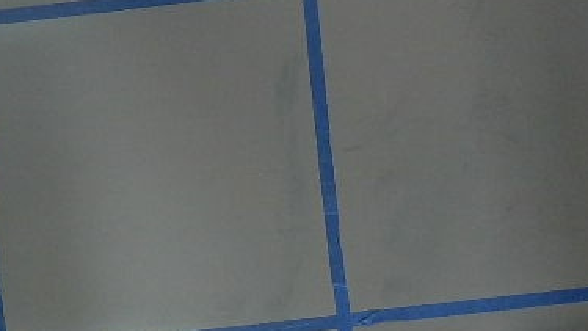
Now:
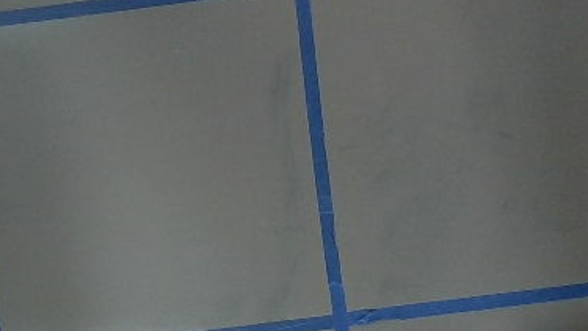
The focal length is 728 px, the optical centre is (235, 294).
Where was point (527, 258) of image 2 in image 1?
[531, 261]
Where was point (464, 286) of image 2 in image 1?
[468, 288]
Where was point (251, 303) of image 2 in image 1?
[255, 303]
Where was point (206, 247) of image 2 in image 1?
[210, 246]
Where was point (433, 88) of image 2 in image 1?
[439, 90]
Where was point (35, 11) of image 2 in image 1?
[43, 9]
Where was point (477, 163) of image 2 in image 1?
[482, 166]
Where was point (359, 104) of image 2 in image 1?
[366, 105]
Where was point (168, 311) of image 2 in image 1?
[172, 309]
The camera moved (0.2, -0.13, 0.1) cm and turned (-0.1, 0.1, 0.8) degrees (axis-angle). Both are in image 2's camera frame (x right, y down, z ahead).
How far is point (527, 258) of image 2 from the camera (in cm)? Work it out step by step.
Same point in image 1: (531, 261)
Lens distortion: small
Corrected for the turn = (531, 261) rotated by (0.1, -0.1, -0.8) degrees = (529, 256)
Shift in x = 529 - 527 = 2 px, too small to triangulate
Depth ≈ 50.3 cm
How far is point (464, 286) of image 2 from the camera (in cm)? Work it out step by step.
Same point in image 1: (468, 288)
Lens distortion: small
Corrected for the turn = (468, 288) rotated by (0.1, -0.1, -0.8) degrees = (466, 283)
Shift in y = 283 - 286 = -3 px, too small to triangulate
Depth ≈ 50.5 cm
